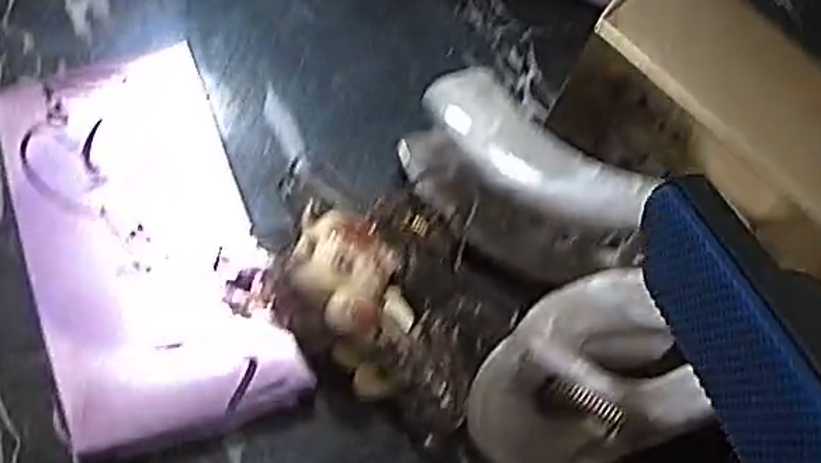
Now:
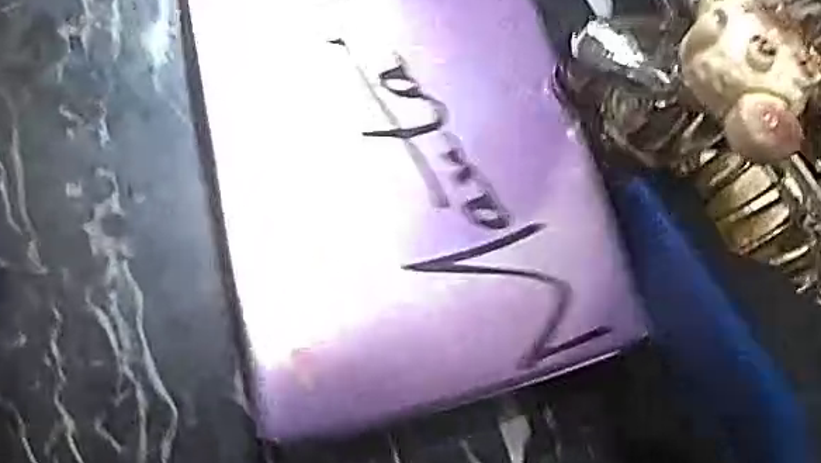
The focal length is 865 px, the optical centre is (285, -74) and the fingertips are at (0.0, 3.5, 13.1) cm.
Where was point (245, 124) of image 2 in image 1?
[48, 269]
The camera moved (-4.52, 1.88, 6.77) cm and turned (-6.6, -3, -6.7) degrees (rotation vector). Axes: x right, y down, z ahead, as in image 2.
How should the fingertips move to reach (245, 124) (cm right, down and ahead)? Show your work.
Same point in image 1: (48, 269)
Lens distortion: too large to triangulate
Depth: about 10.9 cm
Right of the camera = (x - centre x) * depth / focal length = (245 - 285) * 10.9 / 865 = -0.5 cm
Down from the camera = (y - centre y) * depth / focal length = (124 - (-74)) * 10.9 / 865 = 2.5 cm
Offset = (right, down, depth) - fingertips = (-0.5, 2.5, 10.9) - (0.0, 3.5, 13.1) = (-0.5, -1.0, -2.2) cm
Would closing now pinch that exact spot? maybe
